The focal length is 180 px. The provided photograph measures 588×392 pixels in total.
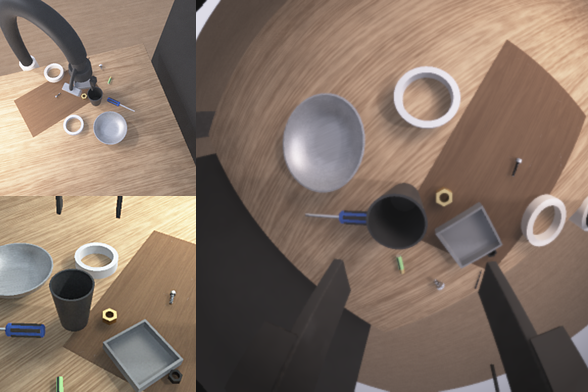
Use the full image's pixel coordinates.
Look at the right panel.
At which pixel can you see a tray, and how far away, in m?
(468, 236), 0.296 m

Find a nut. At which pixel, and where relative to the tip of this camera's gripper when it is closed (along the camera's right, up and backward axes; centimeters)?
(447, 199), offset (7.9, 3.9, -19.2)

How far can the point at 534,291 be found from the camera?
1.043 m

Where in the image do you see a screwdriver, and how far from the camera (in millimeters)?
(345,217), 300 millimeters

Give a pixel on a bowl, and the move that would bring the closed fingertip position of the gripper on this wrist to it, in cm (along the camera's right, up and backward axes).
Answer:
[324, 142], offset (-13.1, 13.7, -20.1)

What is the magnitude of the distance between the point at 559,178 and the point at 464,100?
0.794ft

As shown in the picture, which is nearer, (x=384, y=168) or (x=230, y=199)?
(x=384, y=168)

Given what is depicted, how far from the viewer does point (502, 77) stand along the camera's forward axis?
0.674ft

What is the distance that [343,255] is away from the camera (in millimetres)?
360

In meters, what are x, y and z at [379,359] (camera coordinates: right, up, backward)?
(-0.282, -2.319, -1.774)

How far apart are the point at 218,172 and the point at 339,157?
0.566m

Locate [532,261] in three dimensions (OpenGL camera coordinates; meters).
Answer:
(1.026, -0.501, -0.961)

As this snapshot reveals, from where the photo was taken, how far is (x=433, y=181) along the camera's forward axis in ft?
0.919

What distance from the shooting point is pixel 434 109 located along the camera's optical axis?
0.808 ft

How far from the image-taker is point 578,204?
9.27 inches

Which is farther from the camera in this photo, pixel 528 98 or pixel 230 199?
pixel 230 199

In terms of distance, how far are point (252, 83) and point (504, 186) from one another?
591 millimetres

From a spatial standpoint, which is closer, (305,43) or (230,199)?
(305,43)

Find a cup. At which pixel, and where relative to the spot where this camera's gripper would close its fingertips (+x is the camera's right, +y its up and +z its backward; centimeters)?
(397,217), offset (-0.2, 1.0, -19.3)

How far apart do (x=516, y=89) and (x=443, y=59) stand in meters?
0.131

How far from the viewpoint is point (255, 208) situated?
1.225 feet

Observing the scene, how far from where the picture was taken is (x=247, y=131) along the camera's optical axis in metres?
0.313

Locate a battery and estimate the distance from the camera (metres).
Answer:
(400, 263), 0.329 metres
